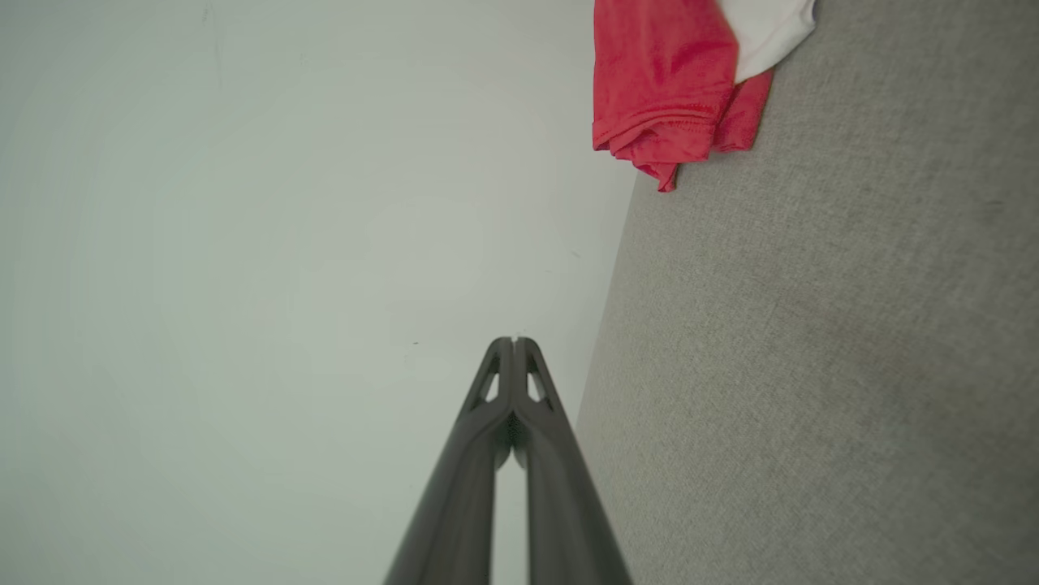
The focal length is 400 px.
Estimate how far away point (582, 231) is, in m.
0.388
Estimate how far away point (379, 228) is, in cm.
39.2
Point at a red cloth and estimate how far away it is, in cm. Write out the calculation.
Position in the image: (672, 110)
Opposite edges: (593, 95), (766, 95)
Span in the image = 766 - 593 = 173 px
Physical span ≈ 8.5 cm
Depth = focal length · physical span / span in the image = 400 · 8.5 / 173 = 19.7 cm
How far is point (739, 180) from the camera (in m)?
0.191
